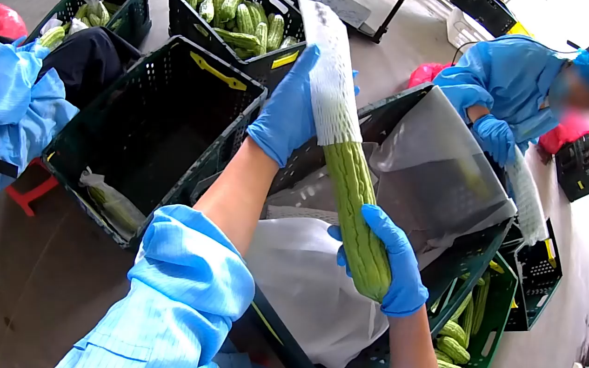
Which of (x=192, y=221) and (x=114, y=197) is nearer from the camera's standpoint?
(x=192, y=221)

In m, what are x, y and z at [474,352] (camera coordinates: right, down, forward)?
(0.717, 0.647, 0.818)

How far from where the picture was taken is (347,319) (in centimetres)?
52.7

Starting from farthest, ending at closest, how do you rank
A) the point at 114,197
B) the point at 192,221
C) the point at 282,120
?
the point at 114,197, the point at 282,120, the point at 192,221

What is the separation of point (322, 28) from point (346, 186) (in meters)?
0.221

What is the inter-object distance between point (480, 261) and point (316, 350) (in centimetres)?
38.2

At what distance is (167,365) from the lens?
165 millimetres

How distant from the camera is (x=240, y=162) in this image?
0.339m

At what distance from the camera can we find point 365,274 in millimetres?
312

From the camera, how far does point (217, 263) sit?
249 millimetres

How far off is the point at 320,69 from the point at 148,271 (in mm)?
321

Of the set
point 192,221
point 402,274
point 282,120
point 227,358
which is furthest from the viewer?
point 227,358

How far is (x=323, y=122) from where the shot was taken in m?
0.362

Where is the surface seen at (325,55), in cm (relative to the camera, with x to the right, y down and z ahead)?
(4.3, -17.4, 36.0)

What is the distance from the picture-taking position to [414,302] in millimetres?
312

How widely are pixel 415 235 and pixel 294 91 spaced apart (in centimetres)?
65.1

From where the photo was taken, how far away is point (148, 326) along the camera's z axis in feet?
0.585

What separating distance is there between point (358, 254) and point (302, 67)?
0.240m

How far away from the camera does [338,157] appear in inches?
13.81

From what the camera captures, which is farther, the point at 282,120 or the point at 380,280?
the point at 282,120

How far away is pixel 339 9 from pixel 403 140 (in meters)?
1.133

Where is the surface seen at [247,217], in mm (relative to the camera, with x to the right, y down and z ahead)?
(-53, 38, 319)

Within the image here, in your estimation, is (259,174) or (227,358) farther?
(227,358)
